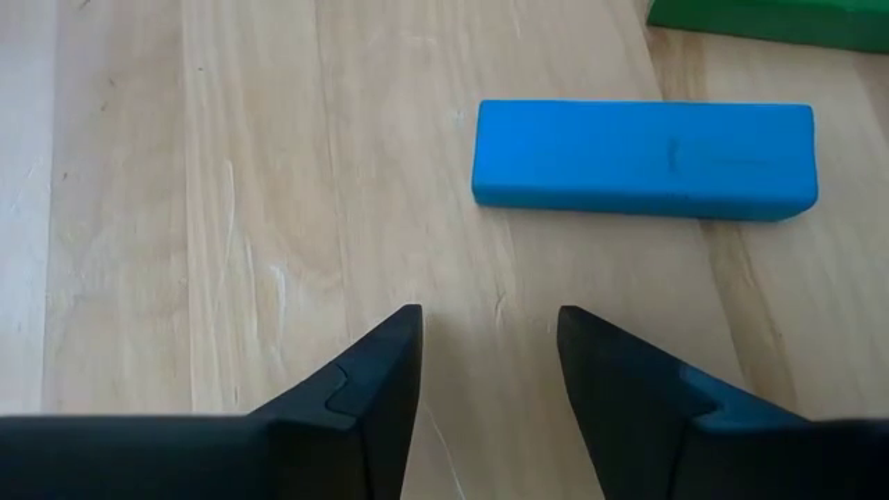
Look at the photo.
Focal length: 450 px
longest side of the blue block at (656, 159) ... 7cm
